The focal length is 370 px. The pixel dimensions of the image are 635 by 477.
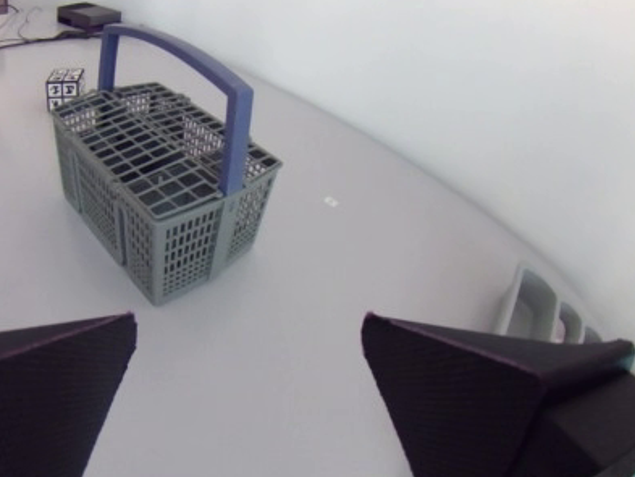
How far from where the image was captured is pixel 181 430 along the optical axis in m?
0.255

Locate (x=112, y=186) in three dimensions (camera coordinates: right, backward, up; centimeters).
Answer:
(-16.6, -26.4, 4.2)

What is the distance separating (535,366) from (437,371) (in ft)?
0.084

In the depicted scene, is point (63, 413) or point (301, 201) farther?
point (301, 201)

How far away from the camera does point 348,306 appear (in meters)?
0.408

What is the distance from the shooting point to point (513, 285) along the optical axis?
45.7 cm

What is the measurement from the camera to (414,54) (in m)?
0.624

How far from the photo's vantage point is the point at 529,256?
636mm

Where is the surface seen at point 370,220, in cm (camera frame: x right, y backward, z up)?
(7.9, -53.6, 2.6)

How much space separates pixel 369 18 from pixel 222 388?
2.223 feet

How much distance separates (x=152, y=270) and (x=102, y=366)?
0.766 feet

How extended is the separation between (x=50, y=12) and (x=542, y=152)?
5.233 ft

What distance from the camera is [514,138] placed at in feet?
1.983

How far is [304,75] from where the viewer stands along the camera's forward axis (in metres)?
0.756

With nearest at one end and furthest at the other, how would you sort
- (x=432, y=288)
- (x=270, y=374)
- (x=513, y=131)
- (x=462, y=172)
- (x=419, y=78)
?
1. (x=270, y=374)
2. (x=432, y=288)
3. (x=513, y=131)
4. (x=419, y=78)
5. (x=462, y=172)

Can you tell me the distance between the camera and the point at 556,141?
0.561 metres

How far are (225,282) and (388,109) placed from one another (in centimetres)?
51.4

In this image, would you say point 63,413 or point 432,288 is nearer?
point 63,413

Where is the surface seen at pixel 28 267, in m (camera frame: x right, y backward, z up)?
(-0.295, -0.293, -0.033)

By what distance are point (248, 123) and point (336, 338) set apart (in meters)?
0.232

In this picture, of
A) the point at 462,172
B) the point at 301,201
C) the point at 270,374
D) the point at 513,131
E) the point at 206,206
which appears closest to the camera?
the point at 206,206

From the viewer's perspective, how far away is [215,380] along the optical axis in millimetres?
297

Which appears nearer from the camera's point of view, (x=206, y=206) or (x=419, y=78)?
(x=206, y=206)
